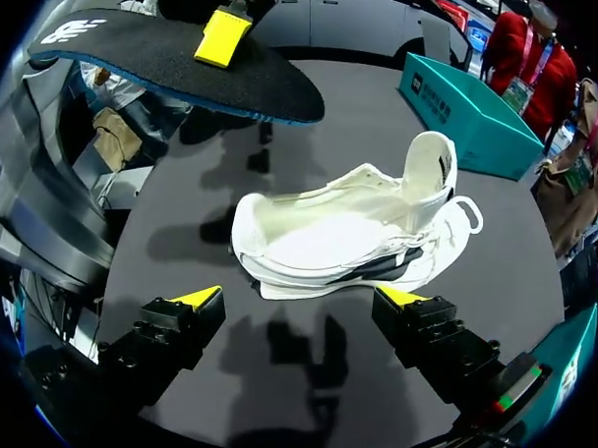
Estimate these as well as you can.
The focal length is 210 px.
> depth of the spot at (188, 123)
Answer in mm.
Roughly 428 millimeters from the viewpoint.
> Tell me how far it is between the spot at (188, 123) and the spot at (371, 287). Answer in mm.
Roughly 530 millimeters in a straight line.
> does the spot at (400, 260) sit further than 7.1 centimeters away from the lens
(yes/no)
yes
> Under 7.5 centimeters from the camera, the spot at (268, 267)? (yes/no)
no
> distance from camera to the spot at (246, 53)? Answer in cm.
It's 10.0 centimeters away.
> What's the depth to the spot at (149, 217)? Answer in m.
Looks like 0.288 meters.
